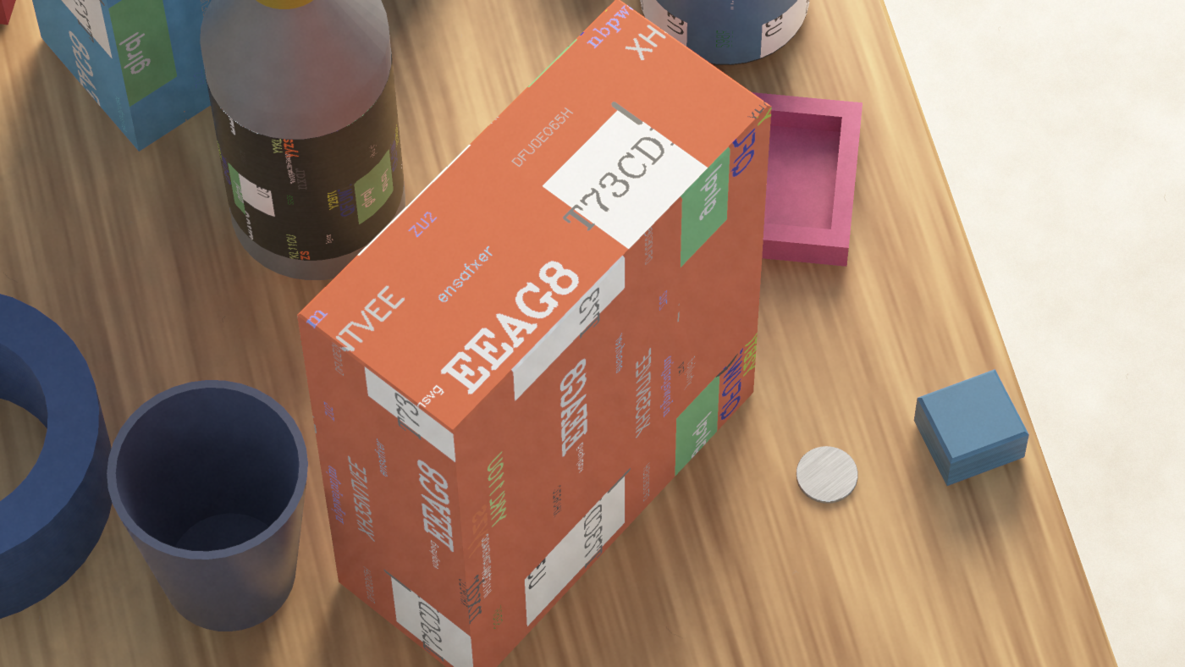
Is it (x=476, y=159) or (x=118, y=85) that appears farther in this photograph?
(x=118, y=85)

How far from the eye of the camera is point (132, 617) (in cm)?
135.6

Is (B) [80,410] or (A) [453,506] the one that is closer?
(A) [453,506]

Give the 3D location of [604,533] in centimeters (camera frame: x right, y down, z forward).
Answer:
(0.4, 7.1, 135.3)

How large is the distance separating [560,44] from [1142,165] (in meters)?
0.86

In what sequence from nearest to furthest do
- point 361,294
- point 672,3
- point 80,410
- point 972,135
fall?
1. point 361,294
2. point 80,410
3. point 672,3
4. point 972,135

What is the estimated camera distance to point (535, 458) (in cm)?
124.4

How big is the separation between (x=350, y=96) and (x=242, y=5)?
0.05 meters

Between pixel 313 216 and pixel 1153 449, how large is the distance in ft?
2.96

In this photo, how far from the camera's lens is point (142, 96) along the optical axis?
142.1cm

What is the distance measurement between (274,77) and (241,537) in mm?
171

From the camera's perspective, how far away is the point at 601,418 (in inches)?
50.15

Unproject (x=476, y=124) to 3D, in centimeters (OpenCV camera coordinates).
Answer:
(-4.4, -8.0, 145.4)

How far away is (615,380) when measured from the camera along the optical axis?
4.141 feet

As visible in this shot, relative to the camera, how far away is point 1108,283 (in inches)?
87.54

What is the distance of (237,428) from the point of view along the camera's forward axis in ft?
4.35

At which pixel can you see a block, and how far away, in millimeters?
[971,427], 1367 millimeters

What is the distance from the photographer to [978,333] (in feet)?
4.62

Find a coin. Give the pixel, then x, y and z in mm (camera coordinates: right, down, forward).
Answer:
(827,474), at (85, 51, 1379)
